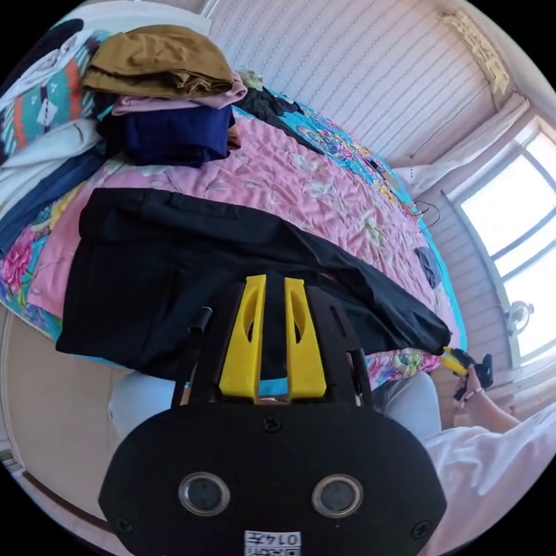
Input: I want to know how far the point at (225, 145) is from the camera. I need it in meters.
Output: 0.320 meters
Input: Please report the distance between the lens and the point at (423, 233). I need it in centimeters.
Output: 104.0 centimeters
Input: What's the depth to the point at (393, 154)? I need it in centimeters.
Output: 152.2 centimeters
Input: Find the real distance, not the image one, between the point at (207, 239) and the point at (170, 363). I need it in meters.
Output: 0.173 meters
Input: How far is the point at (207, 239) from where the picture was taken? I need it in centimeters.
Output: 24.5 centimeters
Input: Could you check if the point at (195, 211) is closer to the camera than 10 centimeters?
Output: no
